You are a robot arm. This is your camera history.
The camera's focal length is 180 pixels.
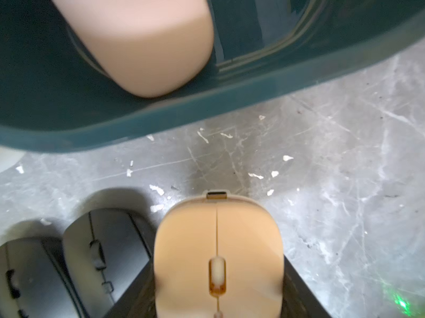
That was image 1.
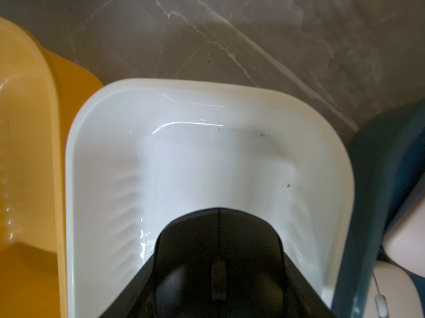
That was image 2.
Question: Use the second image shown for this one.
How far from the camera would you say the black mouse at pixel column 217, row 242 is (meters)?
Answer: 0.067

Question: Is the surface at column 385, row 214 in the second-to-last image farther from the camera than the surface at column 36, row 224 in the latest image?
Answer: no

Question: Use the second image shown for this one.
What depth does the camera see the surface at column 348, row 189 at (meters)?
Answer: 0.086

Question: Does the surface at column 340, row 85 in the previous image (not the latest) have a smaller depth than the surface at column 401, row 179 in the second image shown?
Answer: yes

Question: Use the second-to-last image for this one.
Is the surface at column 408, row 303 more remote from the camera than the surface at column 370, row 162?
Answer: yes

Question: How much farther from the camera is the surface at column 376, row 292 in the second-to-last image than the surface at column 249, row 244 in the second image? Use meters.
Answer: 0.092

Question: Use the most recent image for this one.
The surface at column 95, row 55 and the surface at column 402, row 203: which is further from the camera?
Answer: surface at column 95, row 55

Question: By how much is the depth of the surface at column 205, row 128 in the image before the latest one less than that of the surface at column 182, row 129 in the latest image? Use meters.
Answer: 0.049

